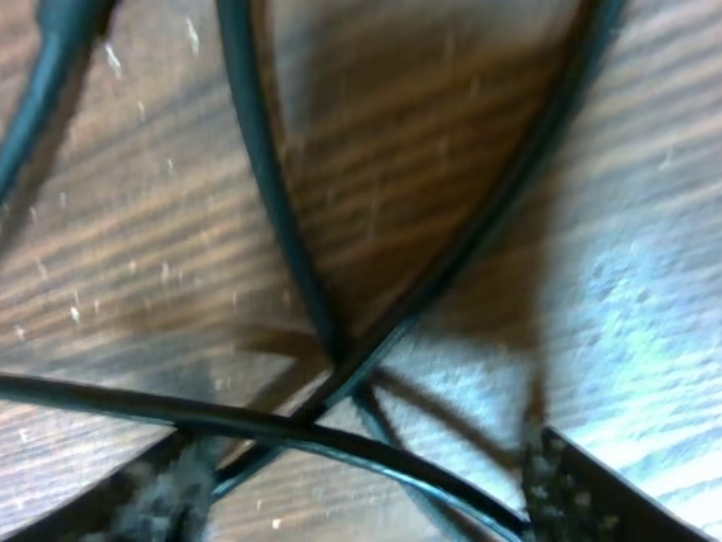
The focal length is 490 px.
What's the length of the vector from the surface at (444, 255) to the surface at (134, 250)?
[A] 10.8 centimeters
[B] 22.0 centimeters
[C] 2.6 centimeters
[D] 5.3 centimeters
D
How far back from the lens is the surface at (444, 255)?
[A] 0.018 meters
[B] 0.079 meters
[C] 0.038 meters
B
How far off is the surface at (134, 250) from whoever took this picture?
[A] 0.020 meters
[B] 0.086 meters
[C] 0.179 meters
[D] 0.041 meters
B
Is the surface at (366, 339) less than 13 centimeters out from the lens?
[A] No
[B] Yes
B
